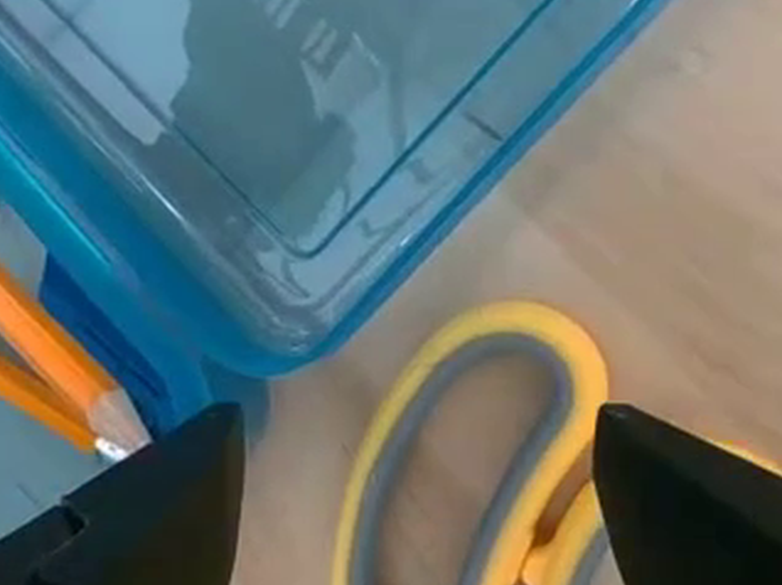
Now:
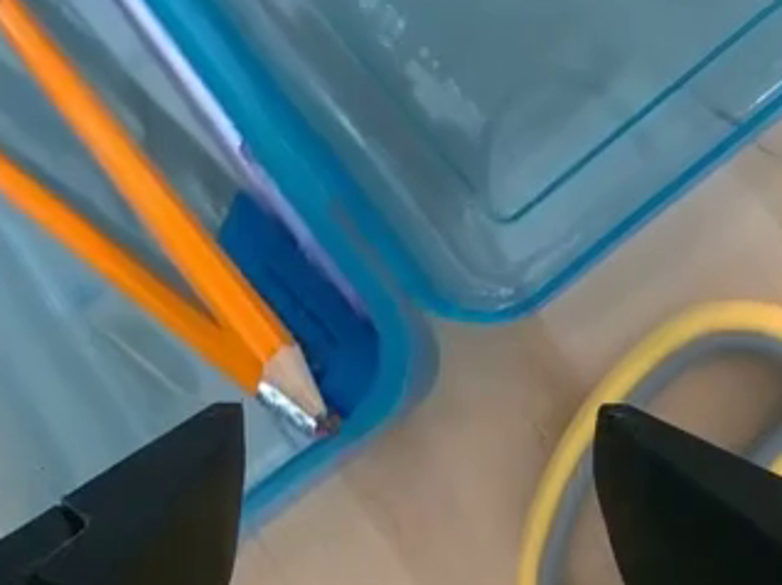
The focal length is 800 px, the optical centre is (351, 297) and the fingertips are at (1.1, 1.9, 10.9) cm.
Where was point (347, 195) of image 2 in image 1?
[149, 249]
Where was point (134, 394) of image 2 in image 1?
out of view
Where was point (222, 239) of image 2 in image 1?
[41, 299]
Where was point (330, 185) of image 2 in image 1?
[131, 242]
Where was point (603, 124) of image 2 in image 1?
[389, 152]
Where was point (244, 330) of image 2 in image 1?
[63, 379]
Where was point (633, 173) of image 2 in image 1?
[415, 197]
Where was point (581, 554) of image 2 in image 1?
[394, 558]
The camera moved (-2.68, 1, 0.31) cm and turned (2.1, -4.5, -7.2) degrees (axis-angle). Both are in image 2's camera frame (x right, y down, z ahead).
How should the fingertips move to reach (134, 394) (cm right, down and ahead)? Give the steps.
In image 1: out of view, so can't triangulate
Estimated depth ≈ 18.4 cm
Right of the camera = (x − centre x) × depth ÷ focal length = (134 − 351) × 18.4 ÷ 800 = -5.0 cm
Down from the camera = (y − centre y) × depth ÷ focal length = (394 − 297) × 18.4 ÷ 800 = 2.2 cm
Offset = (right, down, depth) − fingertips = (-5.0, 2.2, 18.4) − (1.1, 1.9, 10.9) = (-6.1, 0.3, 7.5) cm
Between the fingers? no
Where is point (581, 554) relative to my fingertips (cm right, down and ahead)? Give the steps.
In image 1: (394, 558)
Lens distortion: small
Corrected for the turn = (394, 558) rotated by (-2.1, 4.5, 7.2) degrees = (423, 600)
Shift in x = 423 − 581 = -158 px
Pixels from centre = 423 − 351 = 72 px
Depth = (focal length × move right − pixels from centre × move ahead) ÷ shift = (800 × (-2.68) − 72 × 0.31) ÷ (-158) = (-2144 − 22.32) ÷ (-158) = -2166.32 ÷ (-158) = 13.7 cm
Right of the camera = (x − centre x) × depth ÷ focal length = (581 − 351) × 13.7 ÷ 800 = 3.9 cm
Down from the camera = (y − centre y) × depth ÷ focal length = (554 − 297) × 13.7 ÷ 800 = 4.4 cm
Offset = (right, down, depth) − fingertips = (3.9, 4.4, 13.7) − (1.1, 1.9, 10.9) = (2.8, 2.5, 2.8) cm
Between the fingers? no
